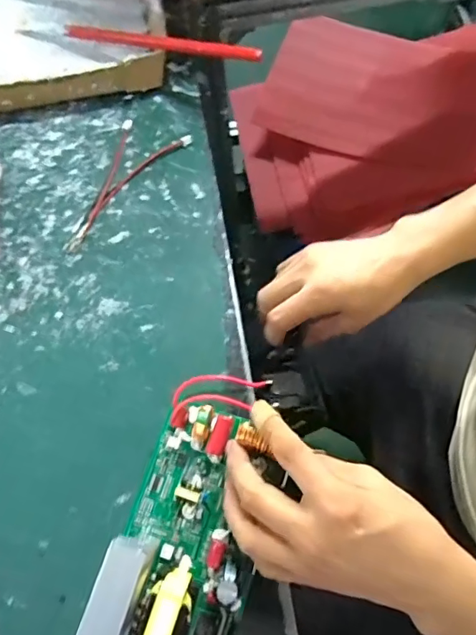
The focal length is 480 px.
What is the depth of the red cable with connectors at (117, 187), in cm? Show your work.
Endpoints: (66, 250), (191, 136)
Real span ≈ 14.9 cm
Span in pixels = √((191 - 66)² + (250 - 136)²) = 169 px
Distance = focal length × real span / span in pixels = 480 × 14.9 / 169 = 42.3 cm
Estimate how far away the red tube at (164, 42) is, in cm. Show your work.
Endpoints: (65, 31), (262, 56)
Real span ≈ 17.8 cm
Span in pixels = √((262 - 65)² + (56 - 31)²) = 199 px
Distance = focal length × real span / span in pixels = 480 × 17.8 / 199 = 42.9 cm
